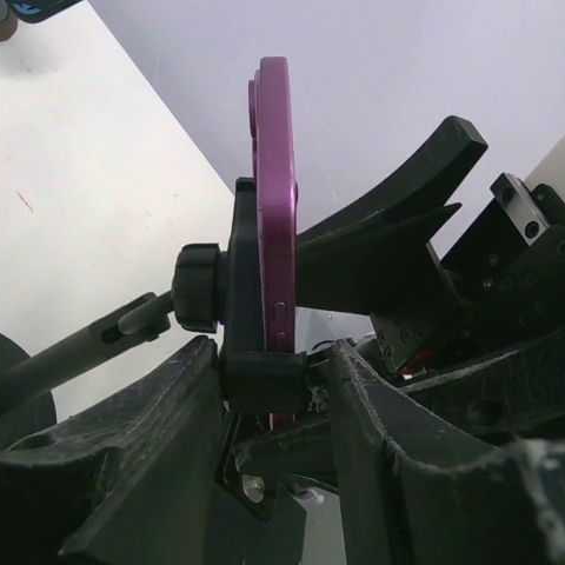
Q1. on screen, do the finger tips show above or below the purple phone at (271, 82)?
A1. below

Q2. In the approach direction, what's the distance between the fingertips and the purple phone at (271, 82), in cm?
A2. 4.0 cm

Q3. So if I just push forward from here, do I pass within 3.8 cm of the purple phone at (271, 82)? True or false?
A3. false

